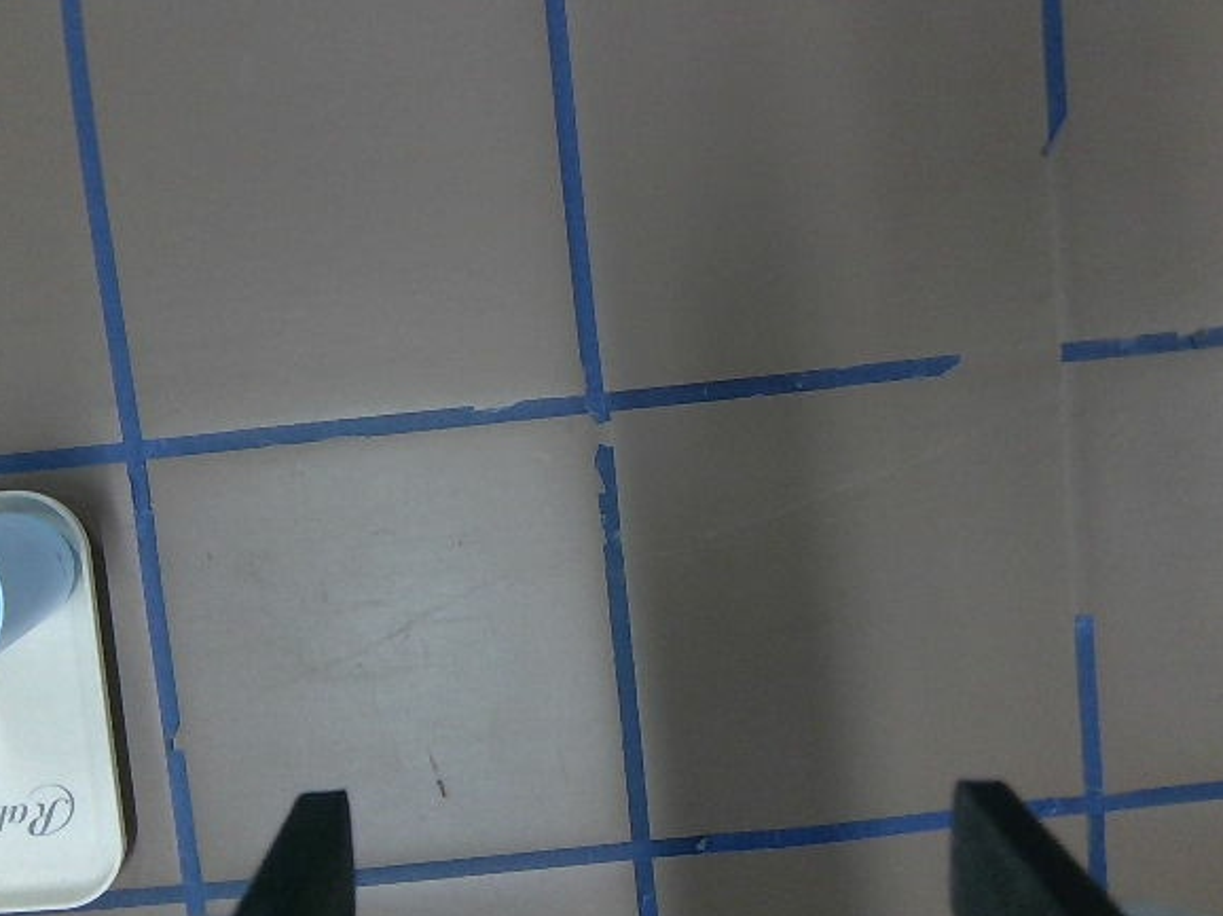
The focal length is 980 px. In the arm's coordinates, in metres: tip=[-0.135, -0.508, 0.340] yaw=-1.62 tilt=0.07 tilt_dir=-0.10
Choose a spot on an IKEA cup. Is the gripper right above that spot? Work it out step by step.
IKEA cup: at (22, 578)
Going straight down, the gripper lands at: (598, 537)
Offset right in the image ≈ -0.267 m
Offset up in the image ≈ -0.007 m
Image right, in the arm's axes = (cos(yaw), sin(yaw)) = (cos(-1.62), sin(-1.62)) = (-0.049, -0.999)
Image up, in the arm's axes = (-sin(yaw), cos(yaw)) = (0.999, -0.049)
Move = offset right × image right + offset up × image up = -0.267 × (-0.049, -0.999) + (-0.007) × (0.999, -0.049) = (0.006, 0.267) m
Goal = tip + move = (-0.135, -0.508) + (0.006, 0.267) = (-0.129, -0.241) m
Length of the move = √(0.006² + 0.267²) = 0.267 m
Lined up (within 0.02 m)? 0.267 ≥ 0.02, so no
